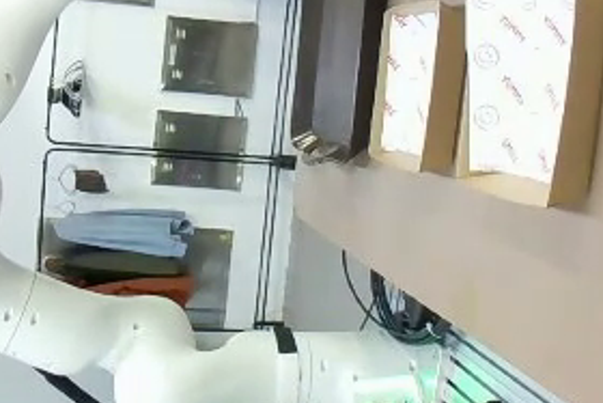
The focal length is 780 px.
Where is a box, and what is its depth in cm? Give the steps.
Position in the image: (433, 156)
Edge pixels: (409, 171), (429, 2)
Size in the image = sqrt((429 - 409)^2 + (171 - 2)^2) = 170 px
Physical size: about 14.8 cm
Depth = focal length * physical size / size in the image = 780 * 14.8 / 170 = 67.9 cm
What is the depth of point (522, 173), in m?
0.52
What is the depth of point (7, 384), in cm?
405.9
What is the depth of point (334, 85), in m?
0.96
